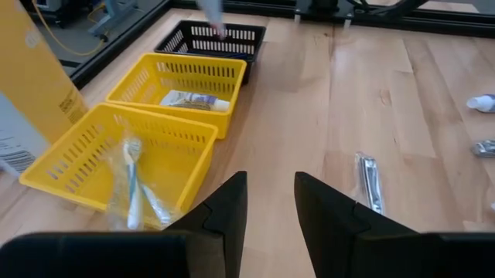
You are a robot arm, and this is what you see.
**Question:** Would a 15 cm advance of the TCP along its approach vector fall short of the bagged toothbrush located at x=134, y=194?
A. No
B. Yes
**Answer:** A.

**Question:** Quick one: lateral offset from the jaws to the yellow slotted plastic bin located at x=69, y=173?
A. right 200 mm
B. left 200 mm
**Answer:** B.

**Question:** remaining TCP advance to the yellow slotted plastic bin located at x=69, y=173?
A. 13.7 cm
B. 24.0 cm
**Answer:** A.

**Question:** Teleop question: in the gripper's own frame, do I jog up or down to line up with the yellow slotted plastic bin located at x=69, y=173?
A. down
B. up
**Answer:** A.

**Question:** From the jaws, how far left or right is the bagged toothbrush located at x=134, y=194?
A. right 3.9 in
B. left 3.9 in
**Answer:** B.

